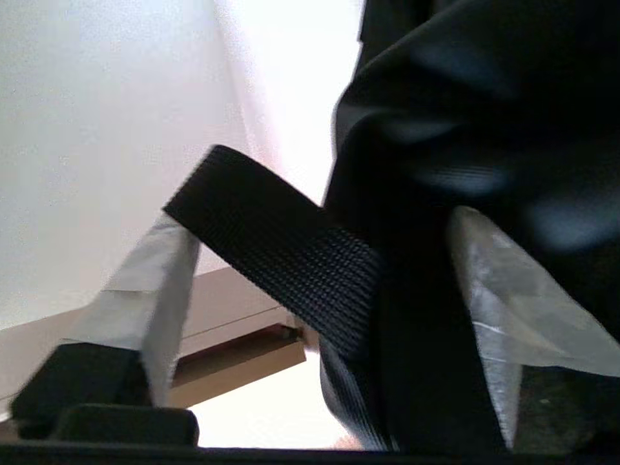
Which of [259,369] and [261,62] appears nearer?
[261,62]

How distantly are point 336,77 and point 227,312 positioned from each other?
1.307 feet

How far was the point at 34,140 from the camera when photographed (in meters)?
0.52

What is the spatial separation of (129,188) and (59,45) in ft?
0.68

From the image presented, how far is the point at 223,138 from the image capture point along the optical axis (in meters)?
0.62

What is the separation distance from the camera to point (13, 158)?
1.653ft

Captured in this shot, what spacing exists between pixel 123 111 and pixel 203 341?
351 mm

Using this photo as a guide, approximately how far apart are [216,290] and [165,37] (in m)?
0.38

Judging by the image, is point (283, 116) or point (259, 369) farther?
point (259, 369)

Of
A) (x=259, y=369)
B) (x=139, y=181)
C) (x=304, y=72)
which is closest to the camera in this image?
(x=304, y=72)

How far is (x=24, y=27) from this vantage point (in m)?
0.52

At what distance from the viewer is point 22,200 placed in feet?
1.66

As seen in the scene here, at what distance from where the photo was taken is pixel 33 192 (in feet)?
1.68

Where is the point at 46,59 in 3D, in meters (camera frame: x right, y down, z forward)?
(-0.348, -0.228, 0.526)

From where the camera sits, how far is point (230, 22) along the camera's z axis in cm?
54.9

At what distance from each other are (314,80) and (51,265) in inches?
15.91

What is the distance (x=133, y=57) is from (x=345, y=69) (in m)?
0.37

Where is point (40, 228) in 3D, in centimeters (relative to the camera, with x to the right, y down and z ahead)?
(-34.7, -0.5, 51.3)

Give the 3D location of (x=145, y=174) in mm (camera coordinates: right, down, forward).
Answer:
(-233, -82, 577)

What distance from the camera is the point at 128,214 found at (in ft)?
1.85

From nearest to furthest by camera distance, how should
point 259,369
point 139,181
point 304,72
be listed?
point 304,72 < point 139,181 < point 259,369

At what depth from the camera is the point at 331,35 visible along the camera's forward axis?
369 mm
